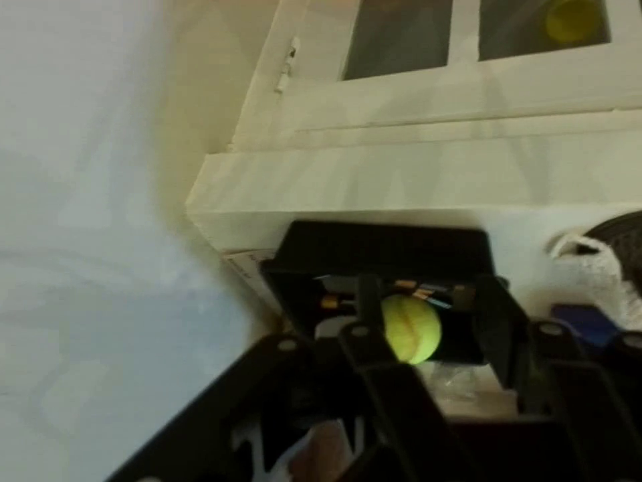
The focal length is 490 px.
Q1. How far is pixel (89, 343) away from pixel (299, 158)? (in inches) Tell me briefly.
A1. About 7.9 inches apart.

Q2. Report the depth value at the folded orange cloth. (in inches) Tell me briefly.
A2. There isn't a folded orange cloth in this view.

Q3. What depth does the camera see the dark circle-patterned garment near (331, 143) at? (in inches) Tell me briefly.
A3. I can't spot any dark circle-patterned garment.

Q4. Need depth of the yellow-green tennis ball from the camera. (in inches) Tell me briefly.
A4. It's about 15.7 inches away.

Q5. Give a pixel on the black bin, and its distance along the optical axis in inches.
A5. (387, 248), 13.3 inches

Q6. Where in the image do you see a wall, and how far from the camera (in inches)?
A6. (42, 268), 11.1 inches

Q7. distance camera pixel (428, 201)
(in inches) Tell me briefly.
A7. Depth: 13.1 inches.

